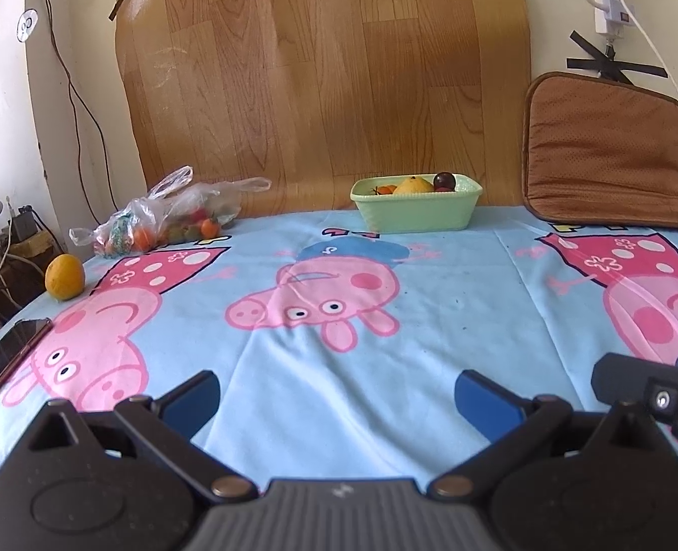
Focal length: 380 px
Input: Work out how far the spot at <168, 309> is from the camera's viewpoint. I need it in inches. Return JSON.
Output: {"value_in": 13.7}
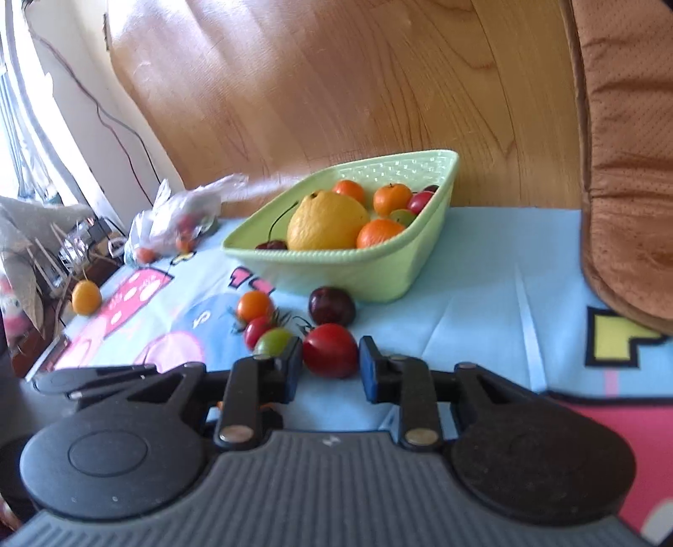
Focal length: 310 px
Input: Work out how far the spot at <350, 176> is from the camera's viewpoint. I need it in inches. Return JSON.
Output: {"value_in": 12.4}
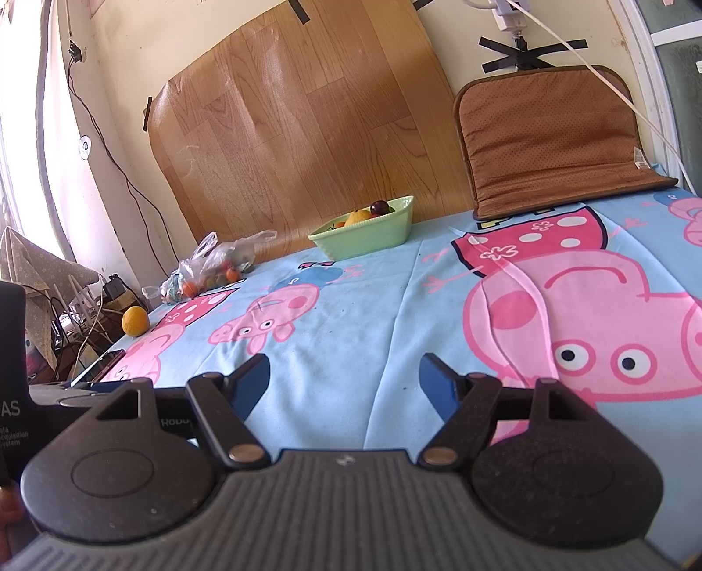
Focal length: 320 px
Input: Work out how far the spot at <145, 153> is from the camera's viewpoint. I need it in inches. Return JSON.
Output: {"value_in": 30.1}
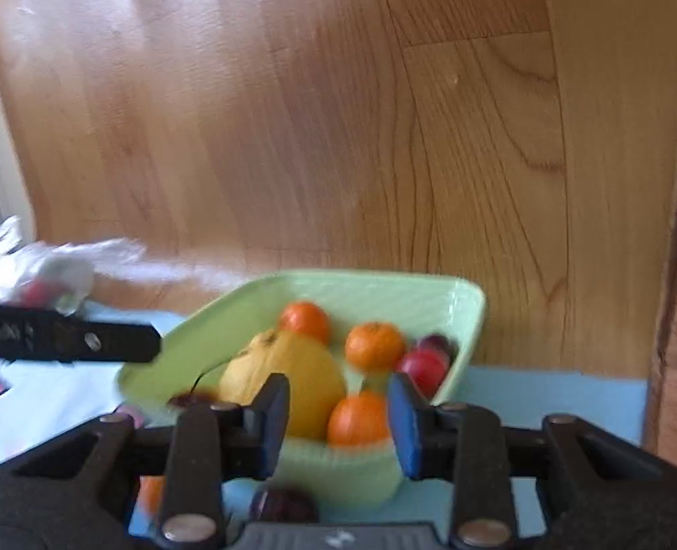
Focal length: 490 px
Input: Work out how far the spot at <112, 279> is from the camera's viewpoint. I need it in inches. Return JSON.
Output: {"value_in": 17.8}
